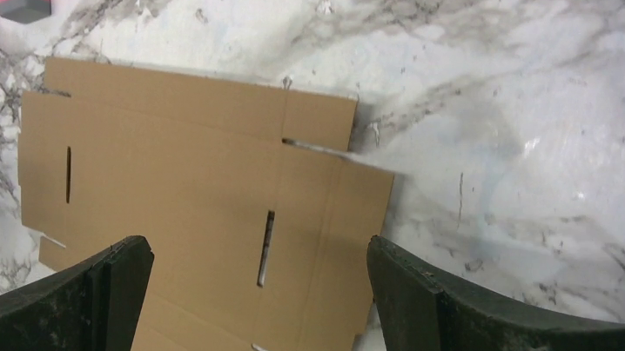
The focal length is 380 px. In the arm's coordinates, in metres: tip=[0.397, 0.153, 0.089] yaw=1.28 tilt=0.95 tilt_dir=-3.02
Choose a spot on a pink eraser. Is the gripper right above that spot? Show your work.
Pink eraser: at (15, 11)
Spot straight below the gripper: (322, 225)
Offset right in the picture ≈ -0.263 m
Offset up in the picture ≈ 0.169 m
Picture right, in the arm's axes = (cos(yaw), sin(yaw)) = (cos(1.28), sin(1.28)) = (0.287, 0.958)
Picture up, in the arm's axes = (-sin(yaw), cos(yaw)) = (-0.958, 0.287)
Move = offset right × picture right + offset up × picture up = -0.263 × (0.287, 0.958) + 0.169 × (-0.958, 0.287) = (-0.237, -0.203) m
Target = tip + move = (0.397, 0.153) + (-0.237, -0.203) = (0.160, -0.050) m
Length of the move = √((-0.237)² + (-0.203)²) = 0.312 m
Lined up (within 0.02 m)? 0.312 ≥ 0.02, so no
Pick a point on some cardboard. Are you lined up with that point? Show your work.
Cardboard: at (158, 161)
Spot straight below the gripper: (322, 225)
Offset right in the picture ≈ -0.126 m
Offset up in the picture ≈ 0.041 m
Picture right, in the arm's axes = (cos(yaw), sin(yaw)) = (cos(1.28), sin(1.28)) = (0.287, 0.958)
Picture up, in the arm's axes = (-sin(yaw), cos(yaw)) = (-0.958, 0.287)
Move = offset right × picture right + offset up × picture up = -0.126 × (0.287, 0.958) + 0.041 × (-0.958, 0.287) = (-0.075, -0.109) m
Target = tip + move = (0.397, 0.153) + (-0.075, -0.109) = (0.322, 0.044) m
Length of the move = √((-0.075)² + (-0.109)²) = 0.132 m
Lined up (within 0.02 m)? 0.132 ≥ 0.02, so no
